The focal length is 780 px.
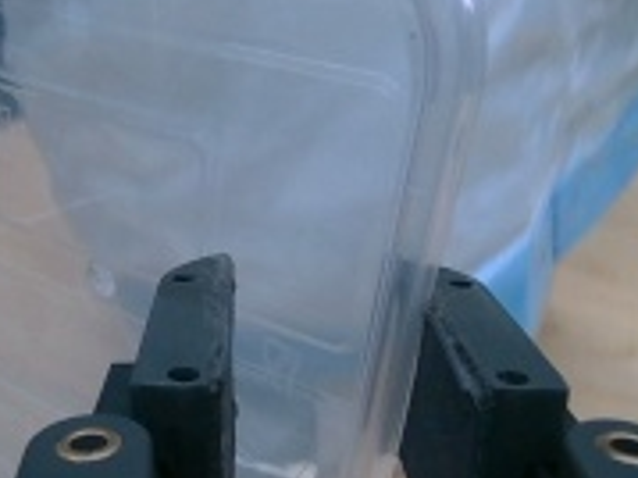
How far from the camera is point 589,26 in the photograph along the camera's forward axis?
214mm

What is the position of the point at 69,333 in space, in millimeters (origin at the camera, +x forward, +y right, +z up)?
(180, -60, -23)

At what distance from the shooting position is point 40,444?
0.221 ft

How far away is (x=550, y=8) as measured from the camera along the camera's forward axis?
0.197 m

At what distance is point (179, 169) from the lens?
0.149 m

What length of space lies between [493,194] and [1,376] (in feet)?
0.441

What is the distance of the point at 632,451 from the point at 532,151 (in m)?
0.143

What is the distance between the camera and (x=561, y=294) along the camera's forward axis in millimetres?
381

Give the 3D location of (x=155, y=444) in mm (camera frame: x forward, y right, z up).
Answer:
(73, -16, -20)

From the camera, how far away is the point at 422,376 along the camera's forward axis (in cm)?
9.4

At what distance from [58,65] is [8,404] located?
0.284 feet

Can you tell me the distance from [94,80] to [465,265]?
10.6 cm

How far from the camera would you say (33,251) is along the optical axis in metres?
0.179

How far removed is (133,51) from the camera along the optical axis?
140 millimetres

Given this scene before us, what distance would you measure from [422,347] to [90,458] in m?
0.044

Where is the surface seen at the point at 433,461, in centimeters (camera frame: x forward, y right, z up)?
(8.8, 1.3, -2.5)

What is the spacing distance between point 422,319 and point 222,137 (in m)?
0.056

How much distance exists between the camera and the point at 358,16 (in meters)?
0.095
